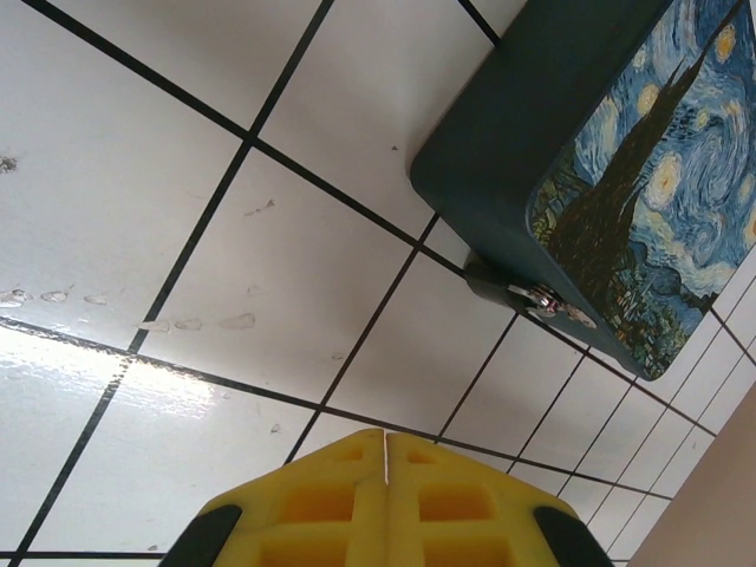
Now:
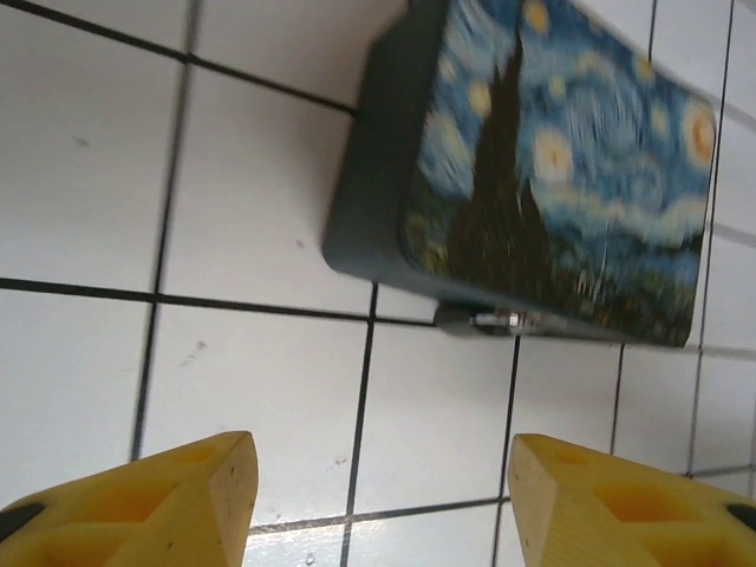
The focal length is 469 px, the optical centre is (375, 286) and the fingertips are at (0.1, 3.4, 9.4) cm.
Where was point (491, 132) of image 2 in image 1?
[637, 138]
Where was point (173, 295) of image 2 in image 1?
[266, 144]
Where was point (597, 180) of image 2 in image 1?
[681, 216]
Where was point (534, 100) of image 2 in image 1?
[680, 124]
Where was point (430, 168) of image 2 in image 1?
[582, 144]
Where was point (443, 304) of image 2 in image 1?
[486, 261]
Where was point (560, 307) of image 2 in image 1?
[600, 311]
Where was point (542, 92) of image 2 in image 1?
[690, 118]
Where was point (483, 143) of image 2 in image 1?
[627, 144]
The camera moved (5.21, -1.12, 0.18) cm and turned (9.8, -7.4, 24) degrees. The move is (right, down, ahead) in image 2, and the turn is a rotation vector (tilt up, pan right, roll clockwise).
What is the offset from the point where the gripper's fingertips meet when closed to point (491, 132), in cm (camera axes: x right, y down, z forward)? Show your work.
Same point in image 1: (637, 138)
Lens distortion: small
Without the rotation = (637, 138) rotated by (-9.8, 7.4, -24) degrees = (632, 107)
Parallax in x = 632 - 491 = 141 px
Pixels from centre = 632 - 375 = 257 px
Depth = (focal length * move right - pixels from centre * move ahead) / parallax = (469 * 5.21 - 257 * 0.18) / 141 = (2443.49 - 46.26) / 141 = 2397.23 / 141 = 17.0 cm
Right of the camera = (x - centre x) * depth / focal length = (491 - 375) * 17.0 / 469 = 4.2 cm
Down from the camera = (y - centre y) * depth / focal length = (132 - 286) * 17.0 / 469 = -5.6 cm
Offset = (right, down, depth) - fingertips = (4.2, -5.6, 17.0) - (0.1, 3.4, 9.4) = (4.1, -9.0, 7.6) cm
Would closing now pinch that exact spot? no
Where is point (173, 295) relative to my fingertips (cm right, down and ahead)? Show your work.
Same point in image 1: (266, 144)
Lens distortion: small
Without the rotation = (266, 144) rotated by (-9.8, 7.4, -24) degrees = (300, 269)
Parallax in x = 300 - 173 = 127 px
Pixels from centre = 300 - 375 = -75 px
Depth = (focal length * move right - pixels from centre * move ahead) / parallax = (469 * 5.21 - (-75) * 0.18) / 127 = (2443.49 - (-13.5)) / 127 = 2456.99 / 127 = 19.3 cm
Right of the camera = (x - centre x) * depth / focal length = (173 - 375) * 19.3 / 469 = -8.3 cm
Down from the camera = (y - centre y) * depth / focal length = (295 - 286) * 19.3 / 469 = 0.4 cm
Offset = (right, down, depth) - fingertips = (-8.3, 0.4, 19.3) - (0.1, 3.4, 9.4) = (-8.4, -3.0, 9.9) cm
Would closing now pinch that exact spot? no
